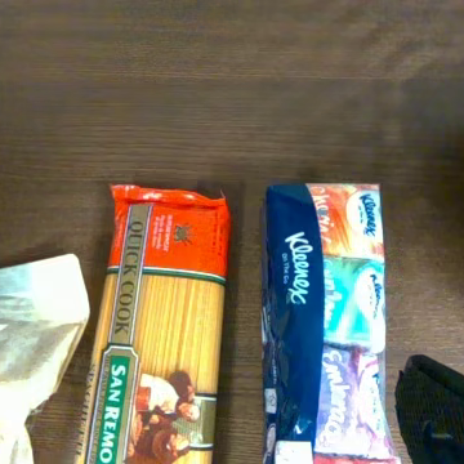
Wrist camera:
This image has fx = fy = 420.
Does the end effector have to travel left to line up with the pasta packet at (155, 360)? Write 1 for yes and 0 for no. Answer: 1
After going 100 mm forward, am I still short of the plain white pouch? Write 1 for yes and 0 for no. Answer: 1
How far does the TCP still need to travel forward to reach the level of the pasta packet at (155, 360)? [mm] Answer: Estimated 131 mm.
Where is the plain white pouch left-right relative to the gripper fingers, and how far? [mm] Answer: Looks like 136 mm left.
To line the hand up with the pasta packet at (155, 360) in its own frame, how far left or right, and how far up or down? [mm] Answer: You'd move 26 mm left and 116 mm down.
